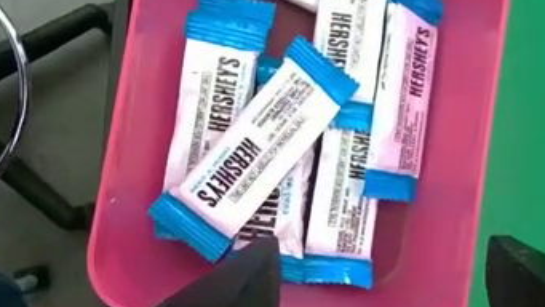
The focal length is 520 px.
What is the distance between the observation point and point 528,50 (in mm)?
238

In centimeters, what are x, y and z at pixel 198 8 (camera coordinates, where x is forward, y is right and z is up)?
(22.8, -3.0, 6.1)

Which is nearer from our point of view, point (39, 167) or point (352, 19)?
point (352, 19)

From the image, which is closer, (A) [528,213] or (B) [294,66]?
(B) [294,66]

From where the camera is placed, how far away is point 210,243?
213mm

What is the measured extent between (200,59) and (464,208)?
118mm

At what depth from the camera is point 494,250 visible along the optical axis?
10.0 cm

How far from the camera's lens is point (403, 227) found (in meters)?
0.23

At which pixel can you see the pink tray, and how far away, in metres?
(149,128), 0.203 metres

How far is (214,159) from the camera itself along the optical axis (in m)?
0.21

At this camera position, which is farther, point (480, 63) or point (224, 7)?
point (224, 7)

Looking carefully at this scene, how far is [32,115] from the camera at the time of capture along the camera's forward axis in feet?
3.62

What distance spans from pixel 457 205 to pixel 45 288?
1.06m

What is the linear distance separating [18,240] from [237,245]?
1.01m

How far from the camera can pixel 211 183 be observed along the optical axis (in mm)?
210

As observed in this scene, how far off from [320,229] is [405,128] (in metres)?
0.06

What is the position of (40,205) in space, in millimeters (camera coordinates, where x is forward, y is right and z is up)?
(1018, -425, -97)

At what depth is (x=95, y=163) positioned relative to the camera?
3.589 feet
